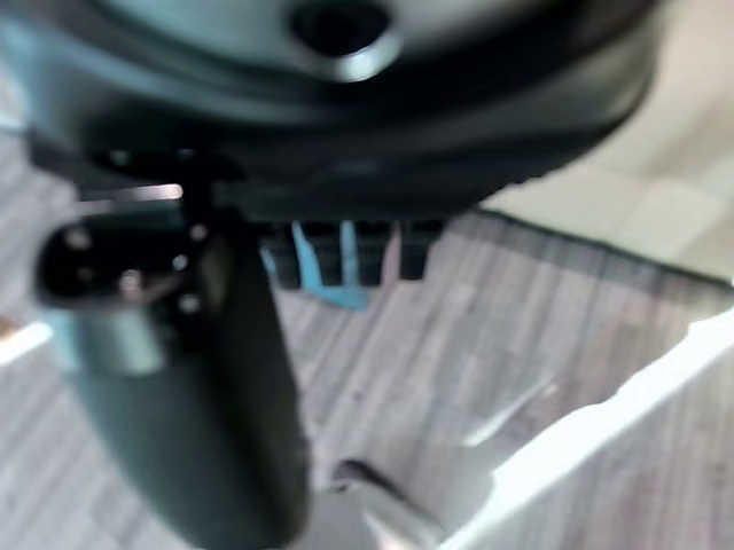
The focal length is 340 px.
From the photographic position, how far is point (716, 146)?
374 mm

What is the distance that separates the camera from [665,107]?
14.60 inches

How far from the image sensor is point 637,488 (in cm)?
49.1

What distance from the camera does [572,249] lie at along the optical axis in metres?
0.651

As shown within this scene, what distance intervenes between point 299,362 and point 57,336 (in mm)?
619

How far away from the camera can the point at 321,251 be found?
11.1 centimetres

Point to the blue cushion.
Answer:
(306,273)

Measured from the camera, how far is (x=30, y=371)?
30.51 inches

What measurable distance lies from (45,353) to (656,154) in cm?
120.2

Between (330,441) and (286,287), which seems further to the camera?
(330,441)

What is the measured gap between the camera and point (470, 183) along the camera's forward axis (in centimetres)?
6.4

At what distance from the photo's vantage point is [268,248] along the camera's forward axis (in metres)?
0.104

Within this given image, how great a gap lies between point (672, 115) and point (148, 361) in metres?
0.528

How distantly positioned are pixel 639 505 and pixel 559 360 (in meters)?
0.220

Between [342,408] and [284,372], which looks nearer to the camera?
[284,372]

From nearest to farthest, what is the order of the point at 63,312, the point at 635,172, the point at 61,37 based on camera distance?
1. the point at 61,37
2. the point at 63,312
3. the point at 635,172

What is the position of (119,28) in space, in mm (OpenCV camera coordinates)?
(-28, -30, 39)

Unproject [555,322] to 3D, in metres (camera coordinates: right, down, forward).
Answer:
(0.335, 0.063, 0.608)
